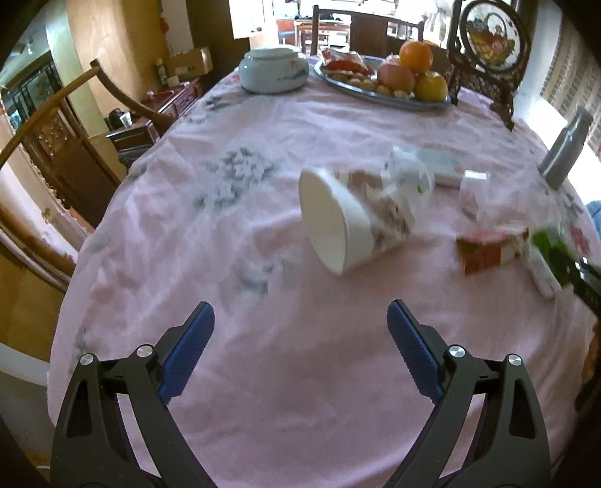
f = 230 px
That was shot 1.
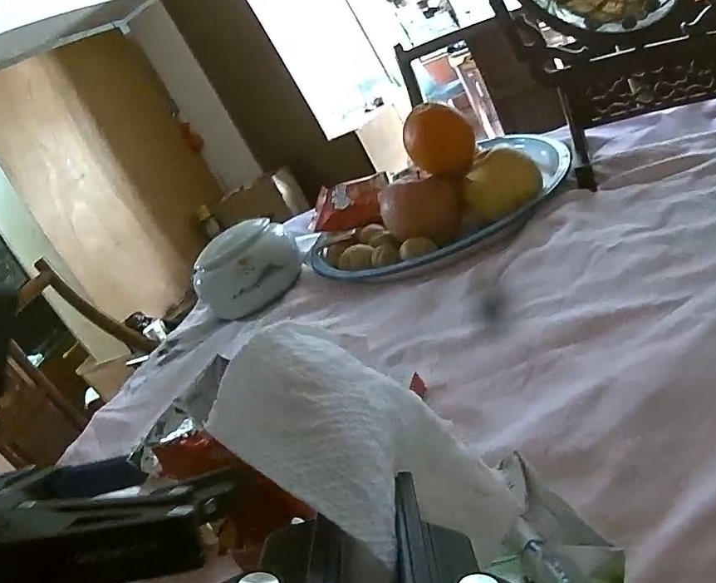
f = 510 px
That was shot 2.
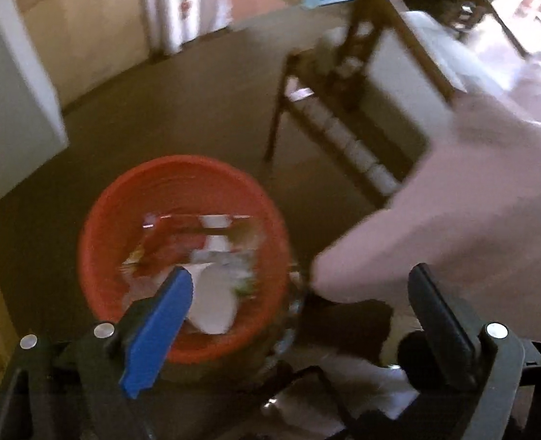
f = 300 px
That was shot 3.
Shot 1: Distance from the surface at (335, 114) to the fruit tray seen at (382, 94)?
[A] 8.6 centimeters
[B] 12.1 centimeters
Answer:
B
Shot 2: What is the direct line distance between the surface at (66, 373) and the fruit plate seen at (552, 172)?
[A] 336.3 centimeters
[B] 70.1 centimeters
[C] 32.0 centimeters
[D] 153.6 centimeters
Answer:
A
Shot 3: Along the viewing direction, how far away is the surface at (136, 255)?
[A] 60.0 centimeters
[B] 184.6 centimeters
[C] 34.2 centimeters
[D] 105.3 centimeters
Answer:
C
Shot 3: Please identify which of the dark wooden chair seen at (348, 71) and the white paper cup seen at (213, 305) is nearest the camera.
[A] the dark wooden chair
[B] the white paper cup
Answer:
B
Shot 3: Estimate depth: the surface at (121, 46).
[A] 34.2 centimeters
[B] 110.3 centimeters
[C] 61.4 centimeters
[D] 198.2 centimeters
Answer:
B
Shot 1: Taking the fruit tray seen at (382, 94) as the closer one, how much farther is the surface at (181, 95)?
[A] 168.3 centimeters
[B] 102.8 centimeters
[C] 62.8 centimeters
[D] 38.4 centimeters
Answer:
B
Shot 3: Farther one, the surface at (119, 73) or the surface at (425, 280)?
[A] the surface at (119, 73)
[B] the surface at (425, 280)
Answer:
A
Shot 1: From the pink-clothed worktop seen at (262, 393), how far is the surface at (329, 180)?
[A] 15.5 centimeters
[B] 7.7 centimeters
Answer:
A
